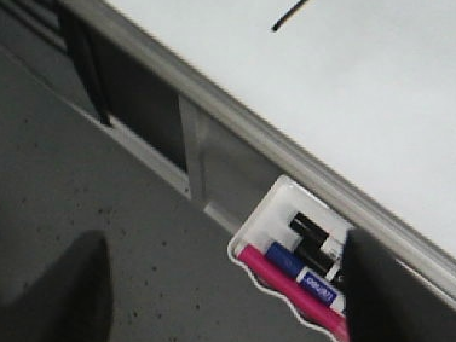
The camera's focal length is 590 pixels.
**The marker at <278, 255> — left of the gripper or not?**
Nope

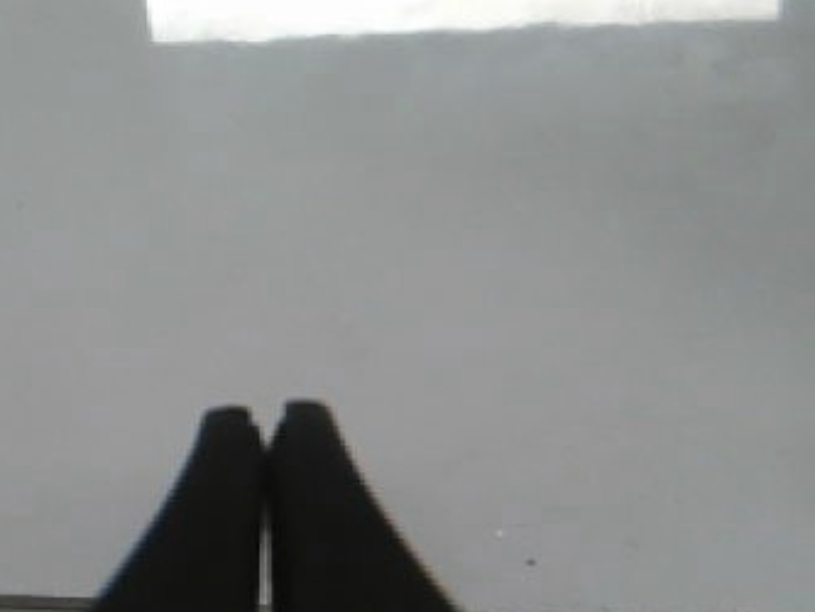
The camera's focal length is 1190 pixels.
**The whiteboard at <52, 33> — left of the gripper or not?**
Yep

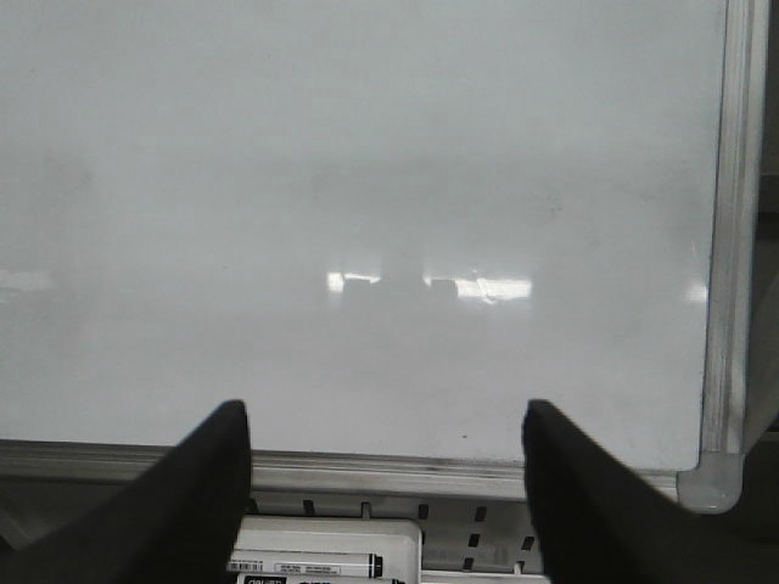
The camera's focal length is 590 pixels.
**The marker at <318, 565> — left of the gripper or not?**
Yep

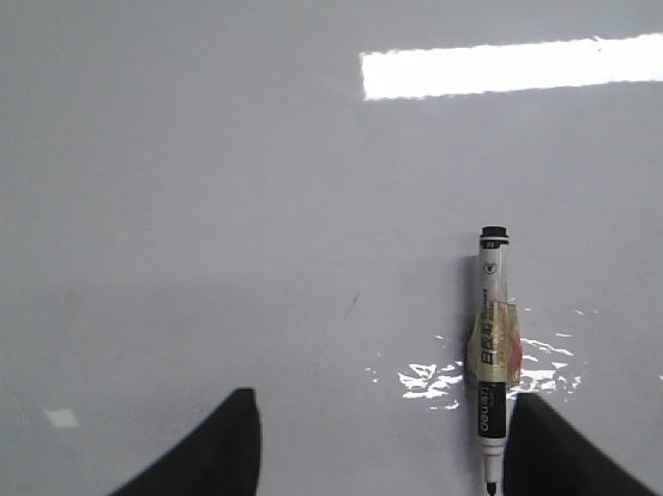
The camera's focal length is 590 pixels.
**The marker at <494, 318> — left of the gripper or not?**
Nope

